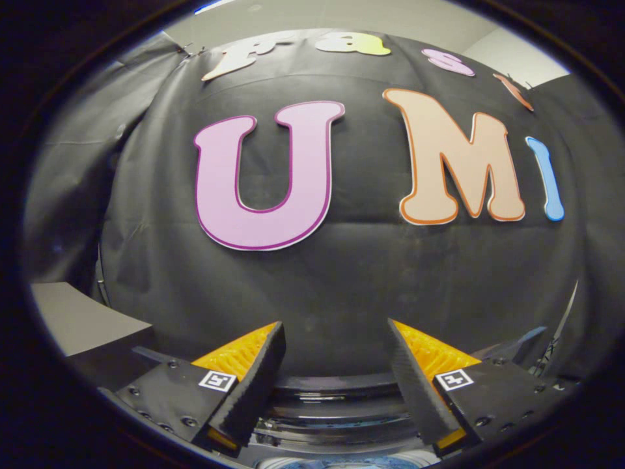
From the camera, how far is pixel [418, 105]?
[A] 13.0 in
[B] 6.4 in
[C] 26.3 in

[A]

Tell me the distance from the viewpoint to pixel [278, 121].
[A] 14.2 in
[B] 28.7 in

[A]

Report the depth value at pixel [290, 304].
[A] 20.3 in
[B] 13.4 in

[B]

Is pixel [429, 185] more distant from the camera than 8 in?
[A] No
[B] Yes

[B]

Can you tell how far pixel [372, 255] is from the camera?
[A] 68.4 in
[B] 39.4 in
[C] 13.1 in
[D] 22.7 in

[C]

